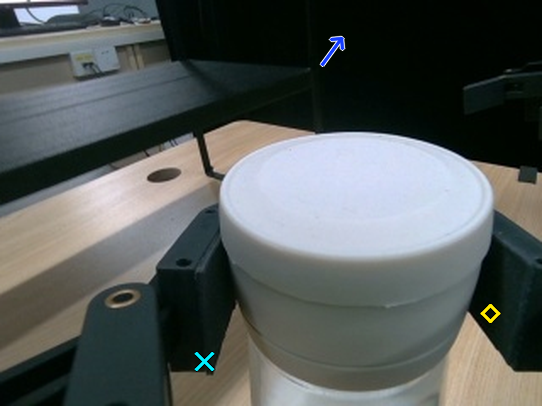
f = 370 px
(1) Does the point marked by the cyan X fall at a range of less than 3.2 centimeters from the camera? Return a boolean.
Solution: False
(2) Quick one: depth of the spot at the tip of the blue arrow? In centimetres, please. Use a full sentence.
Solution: The spot at the tip of the blue arrow has a depth from the camera of 121.2 centimeters.
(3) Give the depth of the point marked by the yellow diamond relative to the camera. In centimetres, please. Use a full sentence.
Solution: The point marked by the yellow diamond sits 7.8 centimeters from the camera.
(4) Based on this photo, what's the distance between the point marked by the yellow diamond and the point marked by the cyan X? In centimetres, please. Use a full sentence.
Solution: The real-world distance between the point marked by the yellow diamond and the point marked by the cyan X is approximately 6.3 centimeters.
